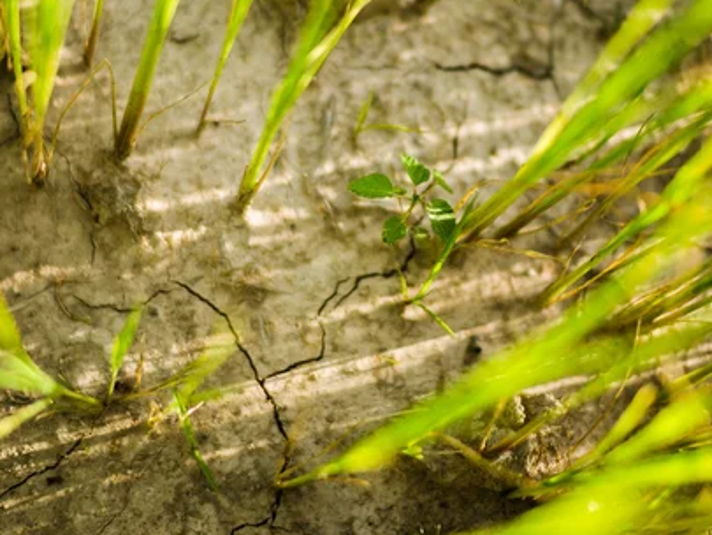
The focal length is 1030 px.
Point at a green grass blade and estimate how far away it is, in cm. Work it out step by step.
Location: (123, 345)
Edge pixels: (108, 398), (138, 307)
Apparent size = √((138 − 108)² + (398 − 307)²) = 96 px
Physical size ≈ 3.1 cm
Depth = focal length × physical size ÷ apparent size = 1030 × 3.1 ÷ 96 = 33.3 cm
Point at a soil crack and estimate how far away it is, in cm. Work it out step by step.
Location: (268, 396)
Edge pixels: (183, 282), (275, 521)
Apparent size = √((275 − 183)² + (521 − 282)²) = 256 px
Physical size ≈ 9.1 cm
Depth = focal length × physical size ÷ apparent size = 1030 × 9.1 ÷ 256 = 36.6 cm
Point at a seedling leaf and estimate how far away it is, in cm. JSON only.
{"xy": [4, 377], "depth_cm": 34.5}
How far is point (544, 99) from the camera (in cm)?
44.2
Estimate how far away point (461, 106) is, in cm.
43.3
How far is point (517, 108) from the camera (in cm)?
43.8
